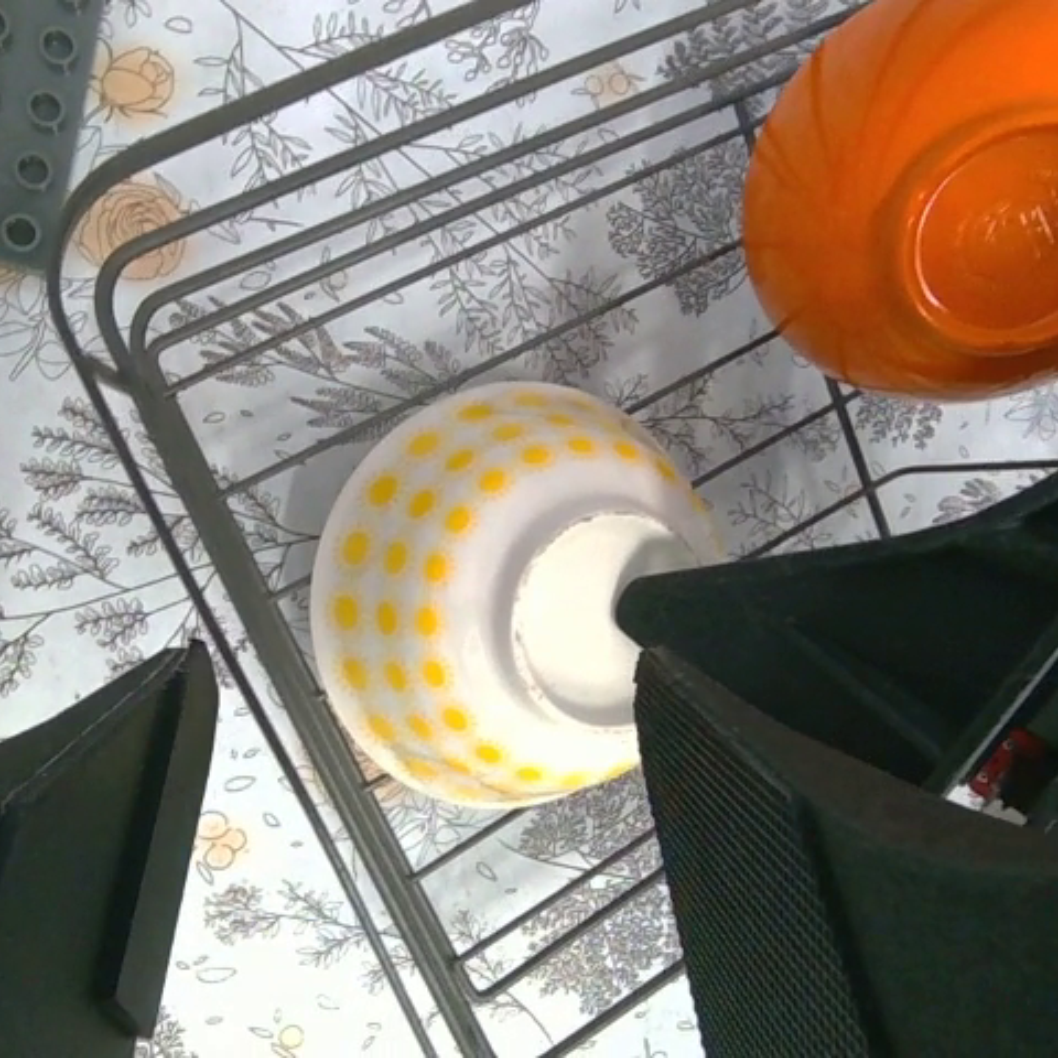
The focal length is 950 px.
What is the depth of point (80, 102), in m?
0.24
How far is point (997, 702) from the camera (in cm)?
16.3
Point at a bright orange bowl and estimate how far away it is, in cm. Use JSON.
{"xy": [981, 181], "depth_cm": 21.9}
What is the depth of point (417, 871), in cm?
29.2
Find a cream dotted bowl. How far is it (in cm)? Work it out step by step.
Pixel: (514, 505)
Edge pixels: (420, 790), (582, 395)
Size in the image = sqrt((582 - 420)^2 + (790 - 395)^2) = 427 px
Actual size ≈ 10.8 cm
Depth = focal length * actual size / size in the image = 950 * 10.8 / 427 = 24.0 cm
